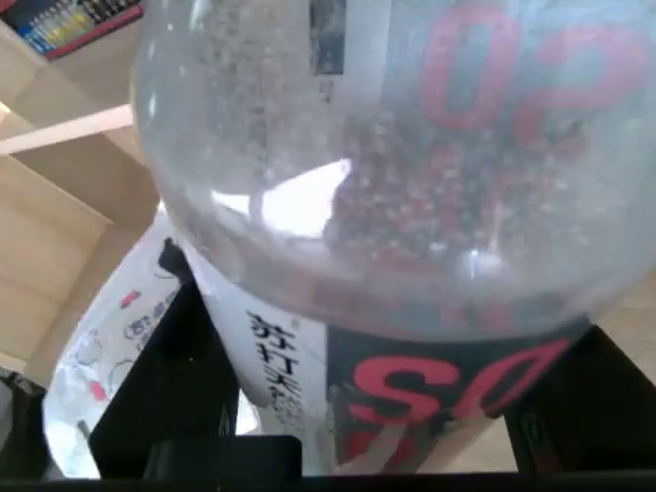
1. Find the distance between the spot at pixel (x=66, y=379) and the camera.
~500 mm
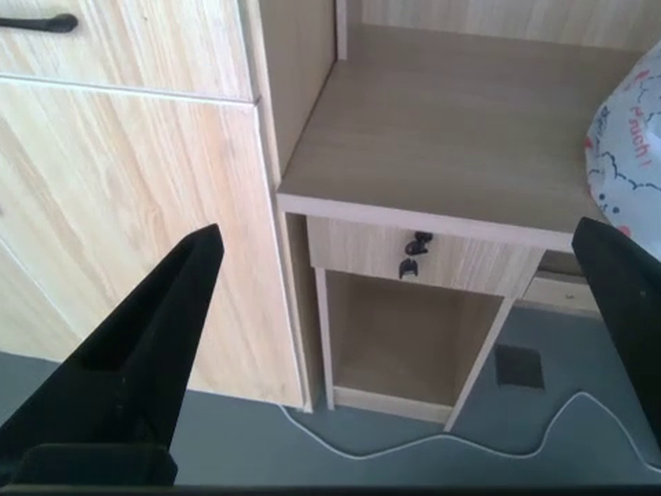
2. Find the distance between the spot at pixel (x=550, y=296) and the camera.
~585 mm
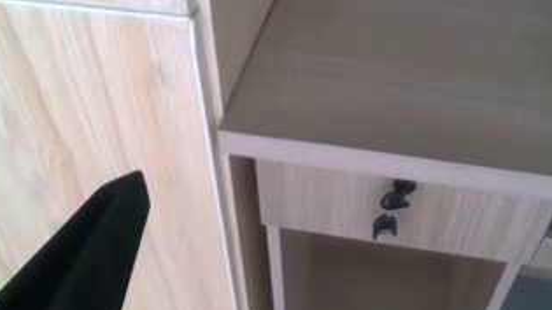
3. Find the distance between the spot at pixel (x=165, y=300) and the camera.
~780 mm
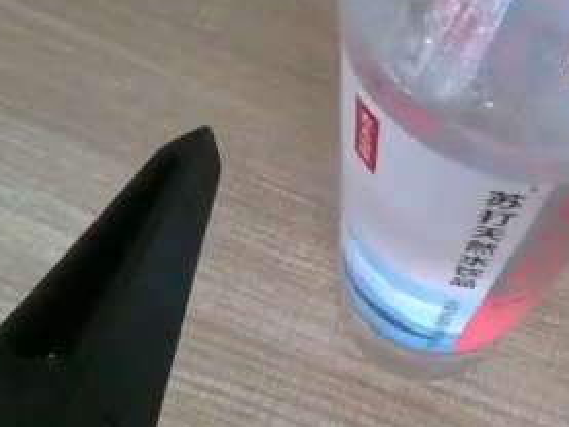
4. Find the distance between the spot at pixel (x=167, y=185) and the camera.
~107 mm
